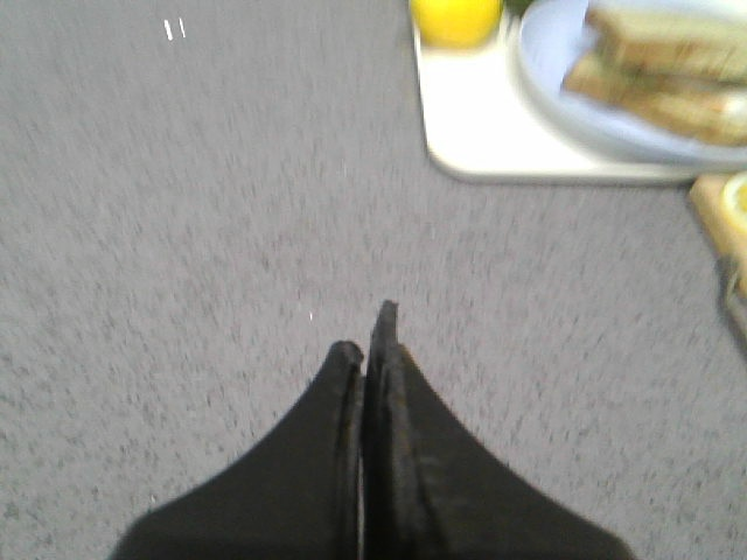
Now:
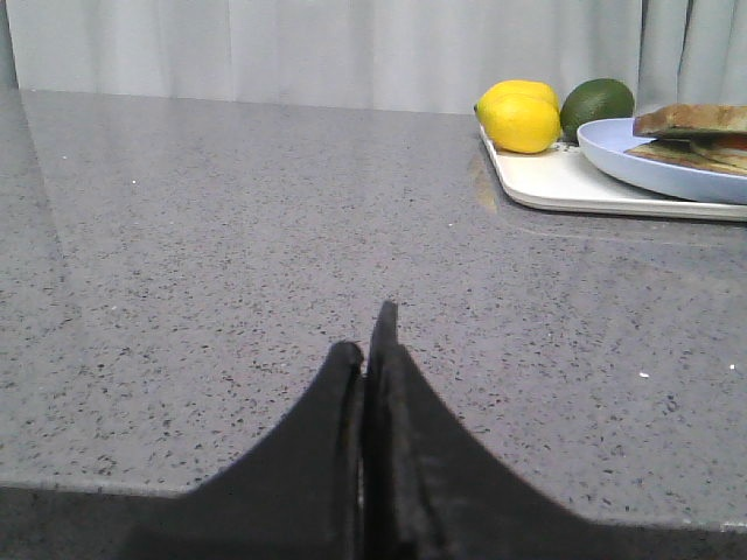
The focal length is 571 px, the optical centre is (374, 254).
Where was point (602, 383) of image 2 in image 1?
hidden
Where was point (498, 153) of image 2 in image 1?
[427, 49]
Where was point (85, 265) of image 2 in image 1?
out of view
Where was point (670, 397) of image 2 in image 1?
hidden
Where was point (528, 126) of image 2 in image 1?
[463, 25]
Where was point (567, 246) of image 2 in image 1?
[487, 247]
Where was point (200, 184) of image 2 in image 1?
[69, 149]
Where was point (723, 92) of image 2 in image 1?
out of view
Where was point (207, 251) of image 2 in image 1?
[86, 294]
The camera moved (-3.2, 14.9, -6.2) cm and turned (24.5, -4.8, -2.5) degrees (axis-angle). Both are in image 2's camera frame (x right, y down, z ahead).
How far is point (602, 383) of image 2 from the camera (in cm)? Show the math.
Same point in image 1: hidden, so can't triangulate
Estimated depth ~ 24.9 cm
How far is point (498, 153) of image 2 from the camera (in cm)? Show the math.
Same point in image 1: (427, 49)
Lens distortion: small
Without the rotation = (427, 49) rotated by (-24.5, 4.8, 2.5) degrees = (475, 304)
Shift in y = 304 - 153 = 151 px
Pixels from centre = 304 - 254 = 50 px
Depth = (focal length * move down - pixels from centre * move ahead) / shift = (571 * 14.9 - 50 * (-6.2)) / 151 = (8507.9 - (-310)) / 151 = 8817.9 / 151 = 58.4 cm
